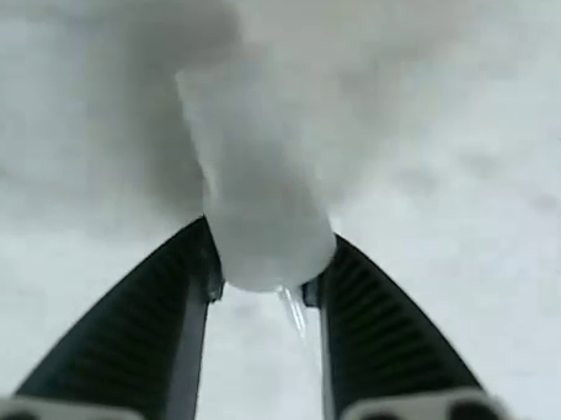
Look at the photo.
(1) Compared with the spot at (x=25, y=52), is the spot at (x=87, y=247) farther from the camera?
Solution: yep
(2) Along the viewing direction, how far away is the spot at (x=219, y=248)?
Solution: 0.128 m, roughly.
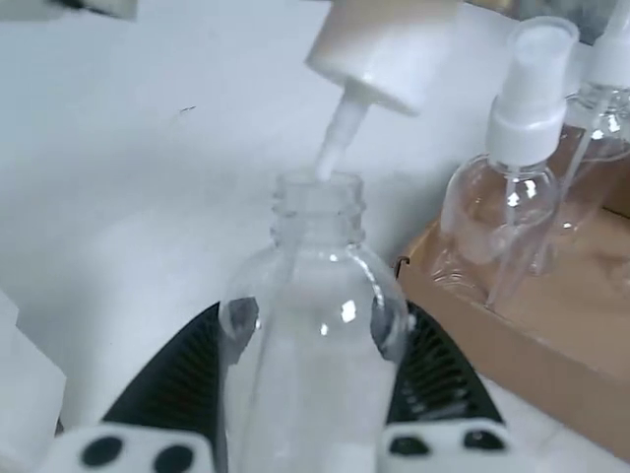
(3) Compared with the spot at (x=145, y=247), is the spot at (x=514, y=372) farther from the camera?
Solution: nope
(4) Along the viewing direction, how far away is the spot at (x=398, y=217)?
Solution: 0.275 m, roughly.
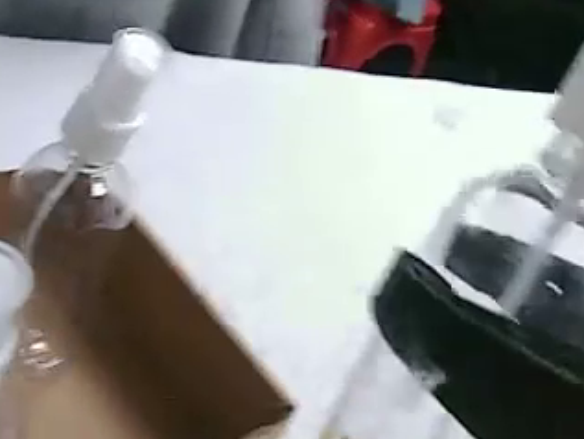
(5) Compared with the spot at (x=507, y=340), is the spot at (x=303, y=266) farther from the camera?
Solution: yep
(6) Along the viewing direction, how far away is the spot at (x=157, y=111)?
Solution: 0.492 m, roughly.
